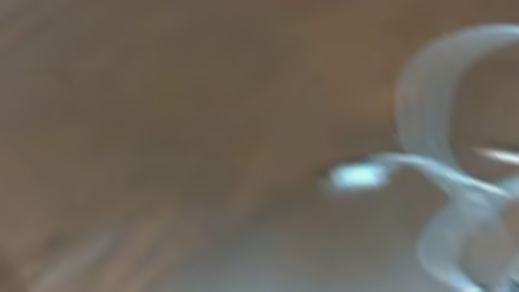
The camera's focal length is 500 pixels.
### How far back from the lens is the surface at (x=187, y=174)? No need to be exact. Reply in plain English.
The surface at (x=187, y=174) sits 36 centimetres from the camera.

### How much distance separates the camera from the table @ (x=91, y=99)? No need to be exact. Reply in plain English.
The distance from the camera to the table @ (x=91, y=99) is 37 centimetres.

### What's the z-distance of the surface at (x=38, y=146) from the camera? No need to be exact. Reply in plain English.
The range from the camera to the surface at (x=38, y=146) is 37 centimetres.

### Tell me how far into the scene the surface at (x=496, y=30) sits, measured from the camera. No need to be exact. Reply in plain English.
The estimated depth of the surface at (x=496, y=30) from the camera is 33 centimetres.

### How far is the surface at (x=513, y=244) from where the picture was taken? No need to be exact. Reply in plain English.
From the viewpoint of this photo, the surface at (x=513, y=244) is 34 centimetres away.

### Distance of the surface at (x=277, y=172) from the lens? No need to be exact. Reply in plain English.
The distance from the camera to the surface at (x=277, y=172) is 35 centimetres.

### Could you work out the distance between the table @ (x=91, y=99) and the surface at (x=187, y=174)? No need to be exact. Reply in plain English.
The direct distance between the table @ (x=91, y=99) and the surface at (x=187, y=174) works out to 9 centimetres.

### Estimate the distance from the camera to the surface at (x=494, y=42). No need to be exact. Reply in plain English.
The surface at (x=494, y=42) sits 33 centimetres from the camera.

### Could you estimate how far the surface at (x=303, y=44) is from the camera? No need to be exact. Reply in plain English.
By my estimate, the surface at (x=303, y=44) is 35 centimetres from the camera.

